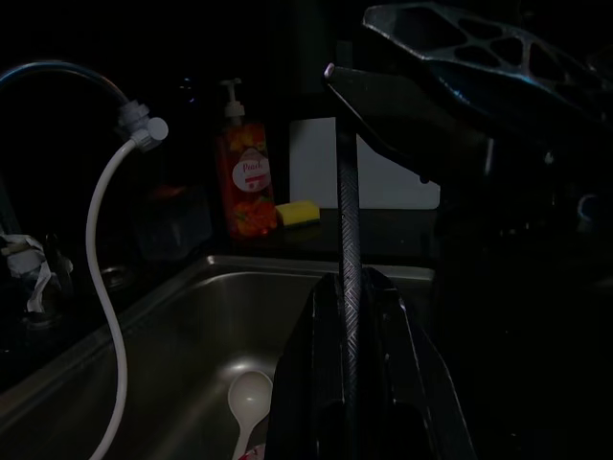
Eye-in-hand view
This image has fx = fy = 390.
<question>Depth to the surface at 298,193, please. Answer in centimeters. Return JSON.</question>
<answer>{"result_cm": 80.2}</answer>
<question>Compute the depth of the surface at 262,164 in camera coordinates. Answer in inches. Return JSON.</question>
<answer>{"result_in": 25.7}</answer>
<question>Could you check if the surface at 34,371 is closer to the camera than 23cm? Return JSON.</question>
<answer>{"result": false}</answer>
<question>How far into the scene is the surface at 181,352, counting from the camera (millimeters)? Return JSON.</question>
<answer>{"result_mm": 553}</answer>
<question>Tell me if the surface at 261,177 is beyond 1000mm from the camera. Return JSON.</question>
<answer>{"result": false}</answer>
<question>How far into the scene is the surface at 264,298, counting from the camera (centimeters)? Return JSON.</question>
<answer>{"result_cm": 61.6}</answer>
